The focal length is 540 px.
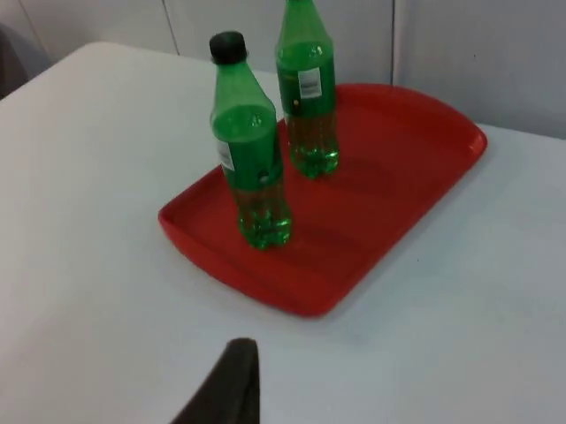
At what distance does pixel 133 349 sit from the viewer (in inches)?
20.94

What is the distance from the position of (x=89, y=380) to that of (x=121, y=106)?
488 mm

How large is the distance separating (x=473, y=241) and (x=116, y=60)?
71.2cm

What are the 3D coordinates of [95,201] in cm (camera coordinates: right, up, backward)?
(-24.0, 3.3, -70.0)

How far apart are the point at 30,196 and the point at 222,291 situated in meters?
0.334

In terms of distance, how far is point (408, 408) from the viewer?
454 millimetres

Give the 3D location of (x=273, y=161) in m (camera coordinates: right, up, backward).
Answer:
(-0.008, 0.064, -0.516)

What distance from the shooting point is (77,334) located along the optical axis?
1.818ft

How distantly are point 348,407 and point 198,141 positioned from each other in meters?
0.445

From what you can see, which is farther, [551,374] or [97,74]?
[97,74]

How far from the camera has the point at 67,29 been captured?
106.4 centimetres

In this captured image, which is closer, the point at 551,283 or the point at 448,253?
the point at 551,283

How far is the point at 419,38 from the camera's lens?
27.61 inches

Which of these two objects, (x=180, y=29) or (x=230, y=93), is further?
(x=180, y=29)

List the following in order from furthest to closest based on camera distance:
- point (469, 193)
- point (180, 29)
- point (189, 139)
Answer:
1. point (180, 29)
2. point (189, 139)
3. point (469, 193)

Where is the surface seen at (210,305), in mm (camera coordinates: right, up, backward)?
(-74, -81, -558)

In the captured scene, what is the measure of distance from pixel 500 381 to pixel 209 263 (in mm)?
304

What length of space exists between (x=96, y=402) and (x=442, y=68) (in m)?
0.573

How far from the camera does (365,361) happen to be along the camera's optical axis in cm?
48.9

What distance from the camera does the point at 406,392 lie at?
463mm

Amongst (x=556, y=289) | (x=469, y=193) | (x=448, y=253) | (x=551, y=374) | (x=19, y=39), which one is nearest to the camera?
(x=551, y=374)

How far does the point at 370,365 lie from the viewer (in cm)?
48.6

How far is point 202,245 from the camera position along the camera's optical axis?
613 millimetres
